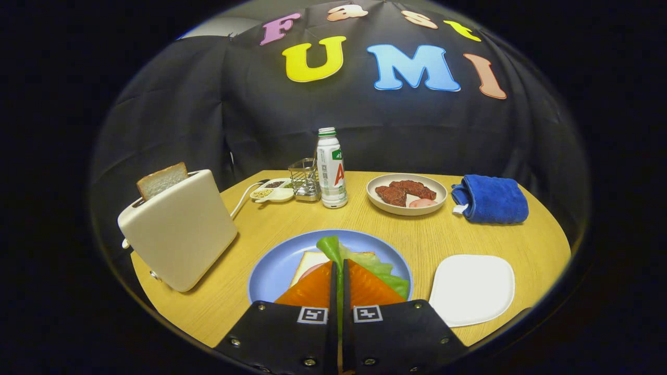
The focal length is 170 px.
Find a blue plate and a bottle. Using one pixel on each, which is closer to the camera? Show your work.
Blue plate: at (274, 270), depth ~ 23.1 cm
Bottle: at (330, 155), depth ~ 36.2 cm
Comparison: 23.1 < 36.2
Answer: blue plate
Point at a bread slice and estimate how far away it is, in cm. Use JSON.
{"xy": [313, 258], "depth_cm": 20.7}
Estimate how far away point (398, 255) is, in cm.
20.8
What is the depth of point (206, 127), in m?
0.693
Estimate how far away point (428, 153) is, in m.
0.620
